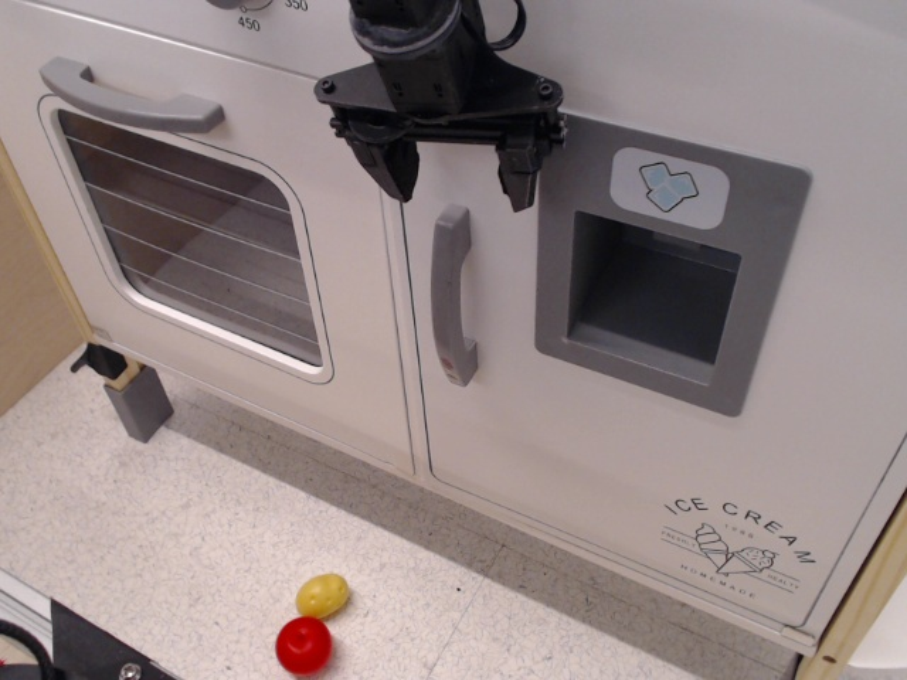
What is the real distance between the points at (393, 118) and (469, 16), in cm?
5.6
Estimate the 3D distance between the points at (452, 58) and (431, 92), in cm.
1.6
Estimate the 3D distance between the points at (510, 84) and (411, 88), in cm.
4.0
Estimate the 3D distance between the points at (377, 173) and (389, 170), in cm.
0.7
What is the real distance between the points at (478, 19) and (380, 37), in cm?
5.9
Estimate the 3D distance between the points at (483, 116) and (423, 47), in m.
0.048
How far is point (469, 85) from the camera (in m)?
0.342
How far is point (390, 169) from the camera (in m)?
0.382
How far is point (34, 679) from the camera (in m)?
0.262
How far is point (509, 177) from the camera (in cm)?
36.3
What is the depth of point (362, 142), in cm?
36.4
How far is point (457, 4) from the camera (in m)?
0.300
